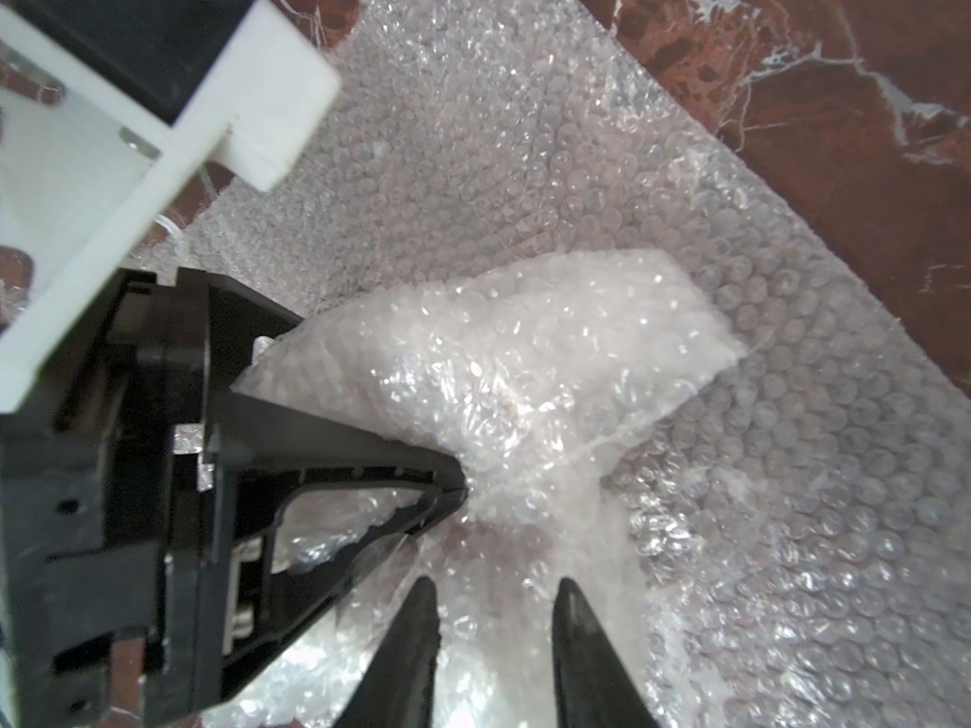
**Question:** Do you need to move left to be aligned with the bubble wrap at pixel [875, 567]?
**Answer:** No

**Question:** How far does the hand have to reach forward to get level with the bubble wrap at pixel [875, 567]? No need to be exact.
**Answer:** The remaining forward travel before the fingers are even with the bubble wrap at pixel [875, 567] is 49 mm.

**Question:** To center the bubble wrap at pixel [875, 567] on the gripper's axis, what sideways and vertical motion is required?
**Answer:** The sideways and vertical offset from the gripper's axis to the bubble wrap at pixel [875, 567] is 146 mm to the right and 52 mm down.

